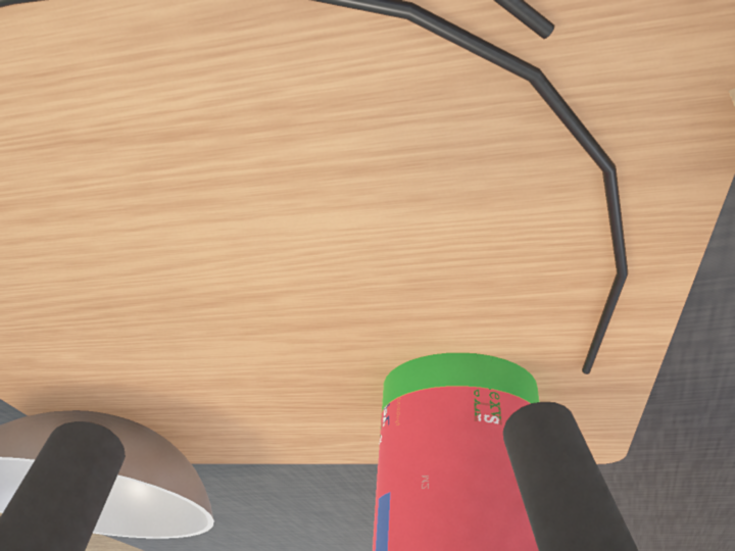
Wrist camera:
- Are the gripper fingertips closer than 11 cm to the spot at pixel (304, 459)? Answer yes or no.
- No.
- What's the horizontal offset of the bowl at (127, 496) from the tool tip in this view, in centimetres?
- 13.9 cm to the left.
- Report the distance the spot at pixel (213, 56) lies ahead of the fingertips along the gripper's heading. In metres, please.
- Around 0.060 m.
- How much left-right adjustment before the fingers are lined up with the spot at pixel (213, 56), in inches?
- 0.9 in to the left.
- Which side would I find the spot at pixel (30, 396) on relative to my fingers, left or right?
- Left.
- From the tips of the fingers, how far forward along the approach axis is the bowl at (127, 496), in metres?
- Around 0.168 m.
